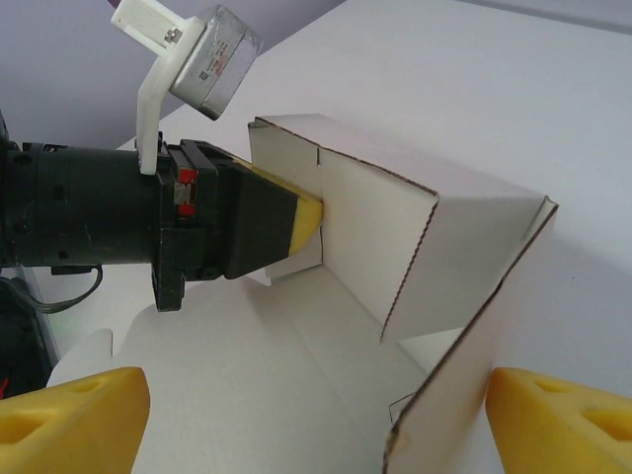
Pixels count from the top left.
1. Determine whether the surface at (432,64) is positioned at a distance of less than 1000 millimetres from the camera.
yes
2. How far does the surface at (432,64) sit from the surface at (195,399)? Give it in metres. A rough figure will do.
0.47
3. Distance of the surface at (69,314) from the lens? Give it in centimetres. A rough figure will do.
41
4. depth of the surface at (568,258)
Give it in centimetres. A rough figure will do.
30
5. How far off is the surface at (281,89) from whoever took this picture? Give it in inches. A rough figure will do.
22
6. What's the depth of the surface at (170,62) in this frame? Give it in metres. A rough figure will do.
0.16
